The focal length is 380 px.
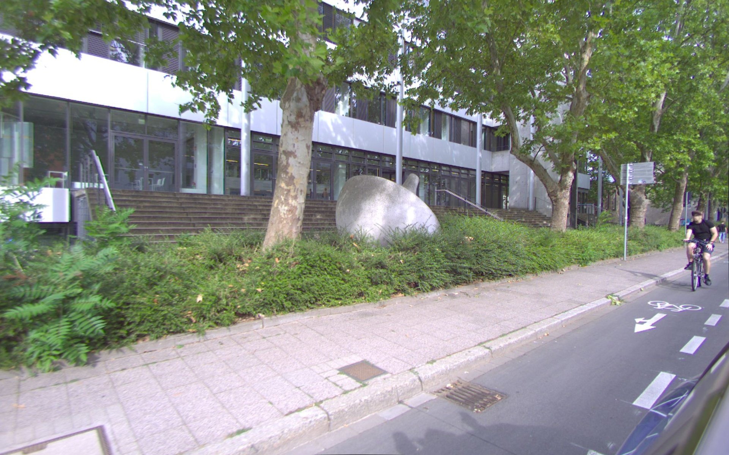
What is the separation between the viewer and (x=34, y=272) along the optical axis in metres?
3.44

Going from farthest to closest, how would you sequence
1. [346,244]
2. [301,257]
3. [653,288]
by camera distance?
[653,288]
[346,244]
[301,257]

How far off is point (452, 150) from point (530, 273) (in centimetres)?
2044

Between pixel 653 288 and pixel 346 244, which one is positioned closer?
pixel 346 244

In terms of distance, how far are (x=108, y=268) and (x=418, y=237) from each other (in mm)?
4617

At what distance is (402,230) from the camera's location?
284 inches

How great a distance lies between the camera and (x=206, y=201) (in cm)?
1217

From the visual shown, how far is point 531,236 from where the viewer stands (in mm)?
9847

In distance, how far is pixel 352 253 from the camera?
19.0 feet

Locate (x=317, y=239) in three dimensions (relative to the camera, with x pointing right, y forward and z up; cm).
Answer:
(-73, 652, -28)

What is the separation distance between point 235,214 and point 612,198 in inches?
2622

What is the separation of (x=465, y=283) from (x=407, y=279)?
1.57 m

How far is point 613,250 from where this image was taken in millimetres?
13326

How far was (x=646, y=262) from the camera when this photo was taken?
503 inches

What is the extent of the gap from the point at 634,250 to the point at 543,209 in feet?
47.6

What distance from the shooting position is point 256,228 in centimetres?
623

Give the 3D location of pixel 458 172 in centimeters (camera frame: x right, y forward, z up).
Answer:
(912, 3497, 452)

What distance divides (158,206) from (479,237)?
29.3 feet

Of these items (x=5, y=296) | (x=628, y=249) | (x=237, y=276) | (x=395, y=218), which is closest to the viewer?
(x=5, y=296)

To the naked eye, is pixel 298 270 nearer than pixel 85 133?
Yes

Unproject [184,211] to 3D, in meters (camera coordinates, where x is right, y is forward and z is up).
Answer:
(-5.15, 11.10, 0.32)

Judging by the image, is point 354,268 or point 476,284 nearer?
point 354,268

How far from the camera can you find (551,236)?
33.7ft
